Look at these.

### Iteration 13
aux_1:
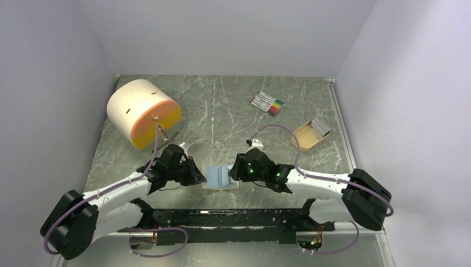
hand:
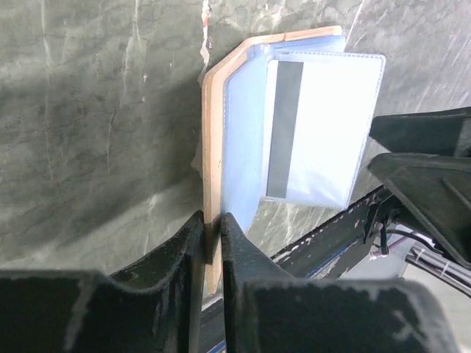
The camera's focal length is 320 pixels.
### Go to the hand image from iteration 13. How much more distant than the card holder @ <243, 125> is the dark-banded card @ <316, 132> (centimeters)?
3.0 cm

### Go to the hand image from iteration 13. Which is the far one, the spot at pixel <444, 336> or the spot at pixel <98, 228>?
The spot at pixel <98, 228>


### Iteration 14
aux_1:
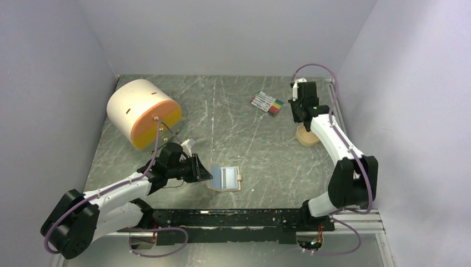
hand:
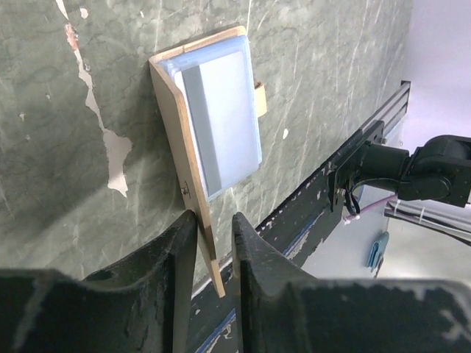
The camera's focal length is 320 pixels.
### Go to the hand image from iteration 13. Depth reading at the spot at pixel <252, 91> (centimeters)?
15.9 cm

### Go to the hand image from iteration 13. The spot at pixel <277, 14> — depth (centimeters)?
17.0 cm

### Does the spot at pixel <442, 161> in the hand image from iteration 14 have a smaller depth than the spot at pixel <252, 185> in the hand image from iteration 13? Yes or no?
No

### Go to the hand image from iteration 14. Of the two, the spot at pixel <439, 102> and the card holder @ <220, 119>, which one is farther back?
The spot at pixel <439, 102>

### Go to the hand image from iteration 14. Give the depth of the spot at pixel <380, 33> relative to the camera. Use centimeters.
45.2 cm

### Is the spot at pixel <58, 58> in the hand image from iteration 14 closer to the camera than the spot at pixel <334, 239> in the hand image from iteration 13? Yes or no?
Yes

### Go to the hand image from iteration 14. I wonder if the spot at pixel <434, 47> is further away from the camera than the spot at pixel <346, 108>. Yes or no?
Yes

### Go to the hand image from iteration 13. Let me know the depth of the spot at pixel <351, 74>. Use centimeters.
16.8 cm

